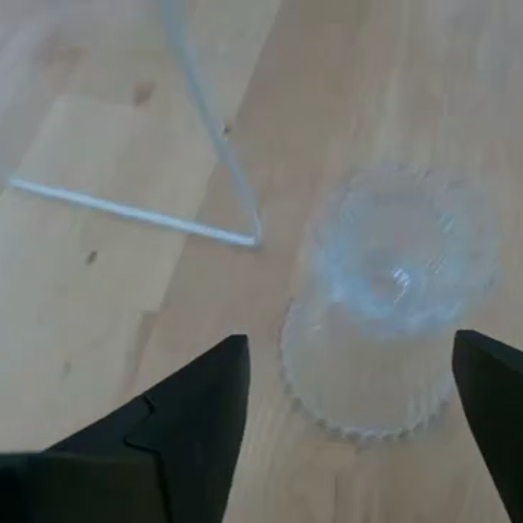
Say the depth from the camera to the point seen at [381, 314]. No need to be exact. About 185 millimetres
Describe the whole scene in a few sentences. A clear, see-through item with a scalloped rim sits on a light wooden surface between two black gripper fingers. Further away to the left lies a thin, pale, bent rod or straw. The picture is slightly blurry.
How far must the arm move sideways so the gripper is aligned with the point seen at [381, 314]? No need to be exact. Right: 20 millimetres
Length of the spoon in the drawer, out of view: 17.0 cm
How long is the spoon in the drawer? The spoon in the drawer is 17.0 cm long.
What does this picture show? It shows a black gripper over a light wooden surface that holds a clear scalloped object and a thin, pale, bent strip.
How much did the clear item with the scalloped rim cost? The photo doesn't show its price, so I can't tell.
